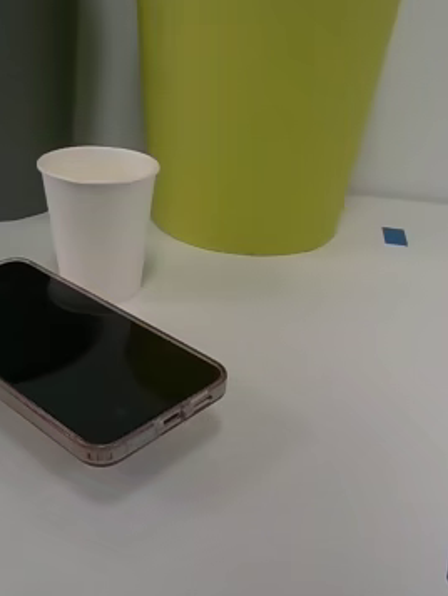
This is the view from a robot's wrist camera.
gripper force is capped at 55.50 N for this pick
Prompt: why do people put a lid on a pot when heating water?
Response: a lid keeps the heat in so the water boils faster.

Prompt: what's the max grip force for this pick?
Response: 55.50 N

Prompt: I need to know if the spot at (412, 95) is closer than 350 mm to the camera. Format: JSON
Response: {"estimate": false}

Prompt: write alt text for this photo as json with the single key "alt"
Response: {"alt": "a phone in a clear case and a white cup on a white surface, with a yellow-green container behind them"}

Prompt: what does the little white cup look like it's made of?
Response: it looks like it's made of paper.

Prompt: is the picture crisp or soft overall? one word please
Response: soft

